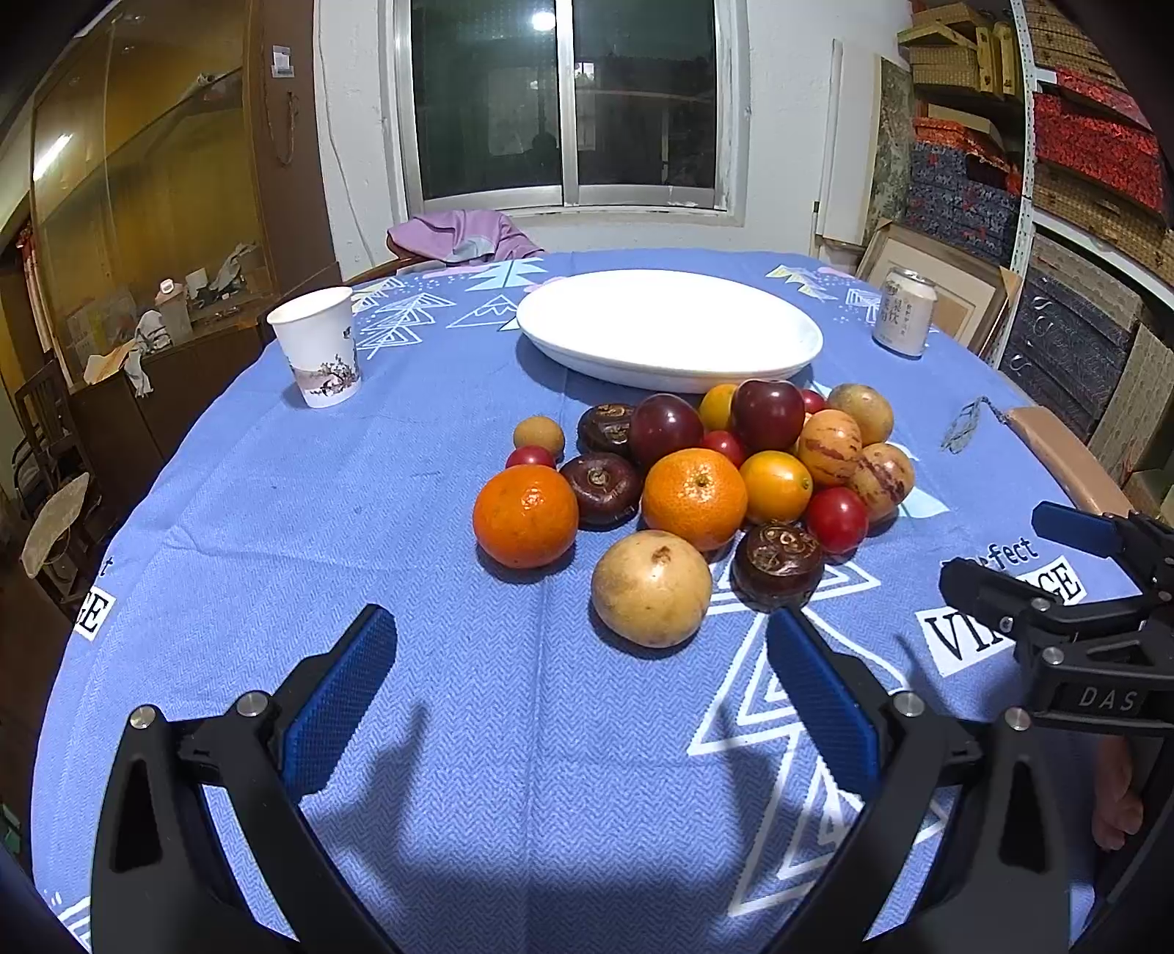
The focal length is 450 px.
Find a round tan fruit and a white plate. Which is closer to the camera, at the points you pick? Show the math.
Round tan fruit: pixel (650, 584), depth ≈ 15.3 cm
White plate: pixel (687, 332), depth ≈ 38.5 cm
Compare the depths: 15.3 < 38.5
Closer to the camera: round tan fruit
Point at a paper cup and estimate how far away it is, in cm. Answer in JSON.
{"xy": [312, 326], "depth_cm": 27.5}
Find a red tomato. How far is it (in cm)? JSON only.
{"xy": [837, 514], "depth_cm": 18.7}
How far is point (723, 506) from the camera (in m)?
0.184
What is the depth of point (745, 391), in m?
0.215
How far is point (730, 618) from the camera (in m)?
0.177
